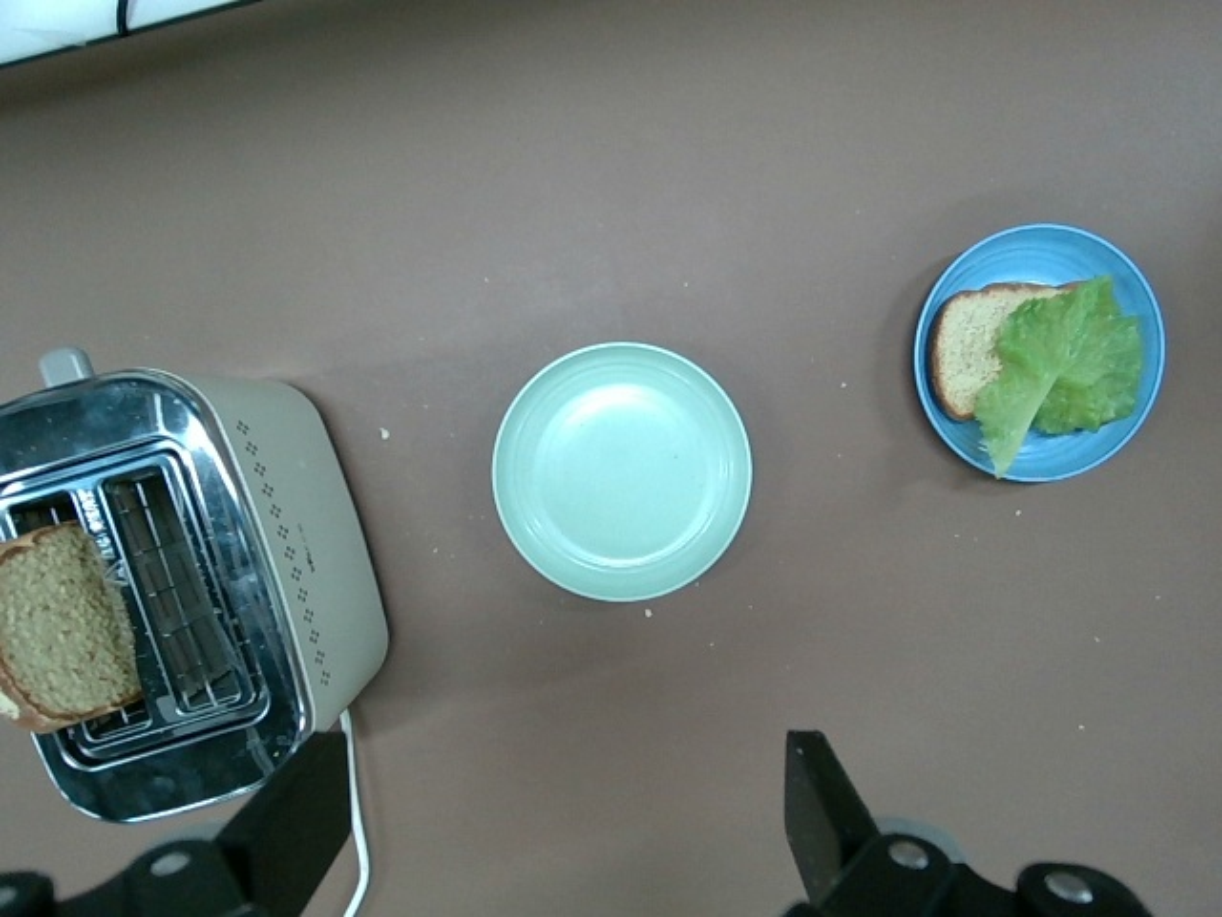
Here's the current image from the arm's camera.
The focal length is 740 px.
Q1. The blue plate near x=1114, y=438 should sit in the middle of the final image. Trimming is not allowed, only adding canvas: which side, right or left?
A1. right

Q2. If you cut the picture in two and binned the half without the toaster, which half, right or left, did you bin?
A2. right

Q3. Wiping the photo from its left edge toward its right edge, which gets reached sooner, the ruffled green lettuce leaf or the toaster?
A3. the toaster

Q4. Nudging the ruffled green lettuce leaf so it sits nearer the image's vertical centre line means moving it which way, left or right?
A4. left

Q5. Would the NumPy slice img[:, :img.shape[1] // 2] include the part of the blue plate near x=1114, y=438?
A5. no

